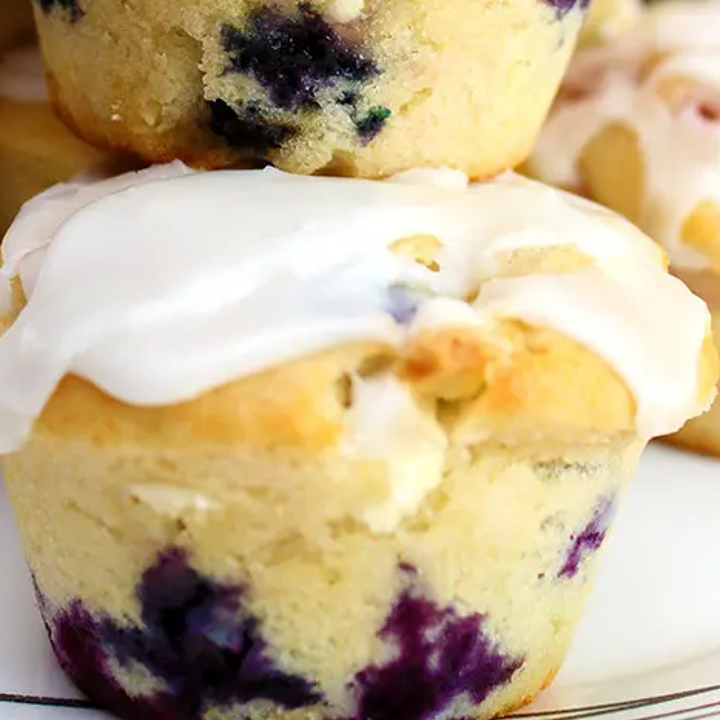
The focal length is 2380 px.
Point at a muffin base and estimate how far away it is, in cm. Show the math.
Location: (309, 582)
Edge pixels: (36, 577), (586, 586)
Apparent size = sqrt((586 - 36)**2 + (586 - 577)**2) = 550 px
Real size ~ 5.1 cm
Distance from the camera = focal length * real size / apparent size = 2380 * 5.1 / 550 = 22.1 cm
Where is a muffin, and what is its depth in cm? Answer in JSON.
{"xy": [316, 437], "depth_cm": 20.9}
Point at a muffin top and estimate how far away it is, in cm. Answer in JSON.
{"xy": [318, 293], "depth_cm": 21.9}
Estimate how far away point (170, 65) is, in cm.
24.4
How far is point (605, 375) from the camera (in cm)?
21.8
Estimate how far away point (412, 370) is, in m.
0.21
